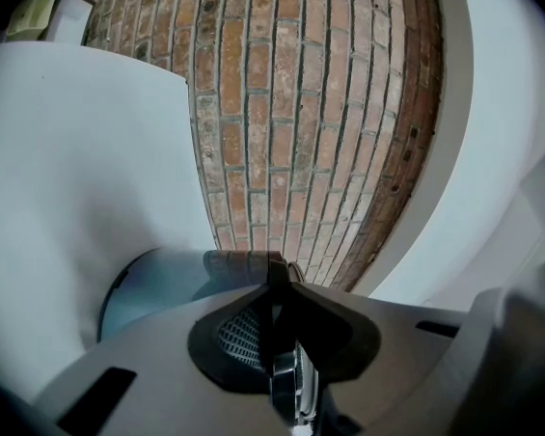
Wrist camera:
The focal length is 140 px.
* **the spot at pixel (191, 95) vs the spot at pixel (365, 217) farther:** The spot at pixel (365, 217).
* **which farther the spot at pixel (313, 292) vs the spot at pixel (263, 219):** The spot at pixel (263, 219).
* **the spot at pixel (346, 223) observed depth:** 0.482 m.
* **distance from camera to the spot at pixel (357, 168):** 0.366 m.
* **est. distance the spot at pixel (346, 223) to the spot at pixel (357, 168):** 0.200 m.
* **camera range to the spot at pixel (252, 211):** 0.432 m.
